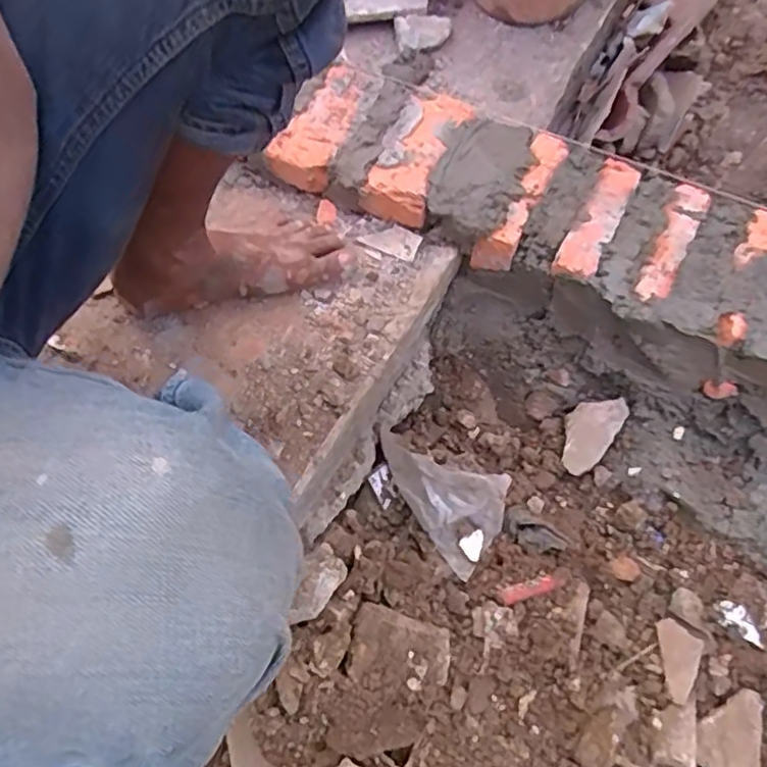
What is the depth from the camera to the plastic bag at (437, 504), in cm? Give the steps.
Edges: (380, 433), (510, 484)
Real span parallel to the image plane: about 14.1 cm
Span in the image = sqrt((510 - 380)^2 + (484 - 433)^2) = 140 px
Focal length: about 650 px
Depth = focal length * real span / span in the image = 650 * 14.1 / 140 = 65.5 cm
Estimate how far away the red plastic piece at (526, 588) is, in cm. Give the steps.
Edges: (497, 600), (557, 579)
Real span parallel to the image plane: about 6.2 cm
Span in the image = sqrt((557 - 497)^2 + (600 - 579)^2) = 64 px
Depth = focal length * real span / span in the image = 650 * 6.2 / 64 = 63.0 cm
